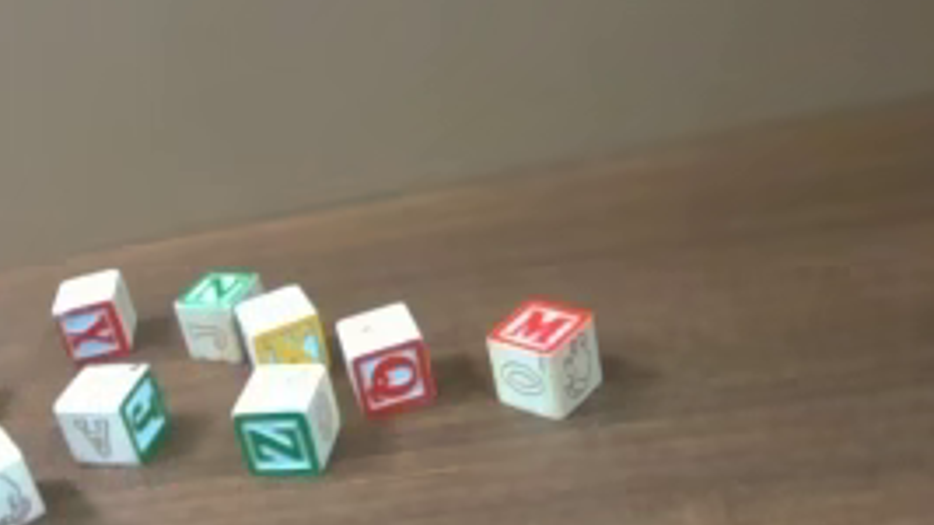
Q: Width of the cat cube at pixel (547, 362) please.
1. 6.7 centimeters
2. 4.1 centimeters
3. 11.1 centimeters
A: 2
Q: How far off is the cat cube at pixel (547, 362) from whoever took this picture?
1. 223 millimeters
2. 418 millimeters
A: 2
